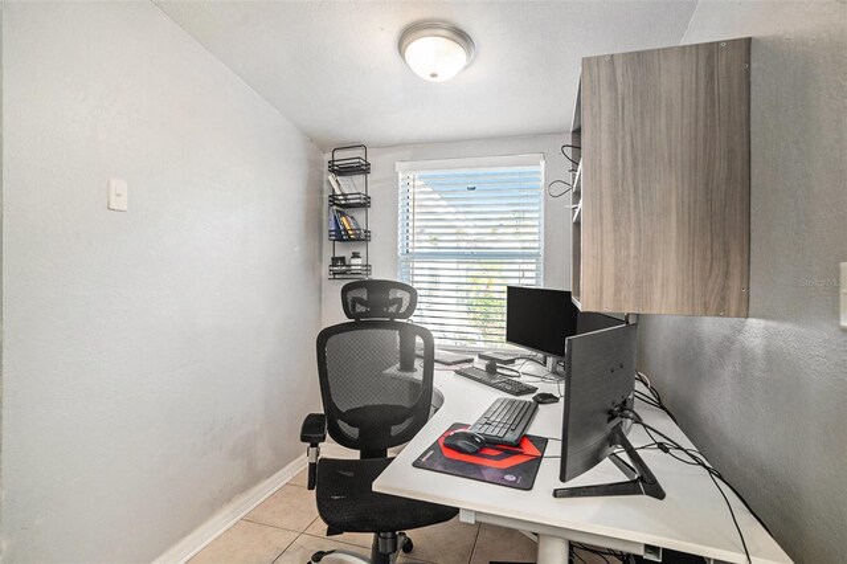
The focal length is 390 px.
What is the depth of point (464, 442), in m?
1.236
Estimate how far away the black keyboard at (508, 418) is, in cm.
141.4
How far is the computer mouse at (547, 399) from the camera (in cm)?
174.3
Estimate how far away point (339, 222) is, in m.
3.010
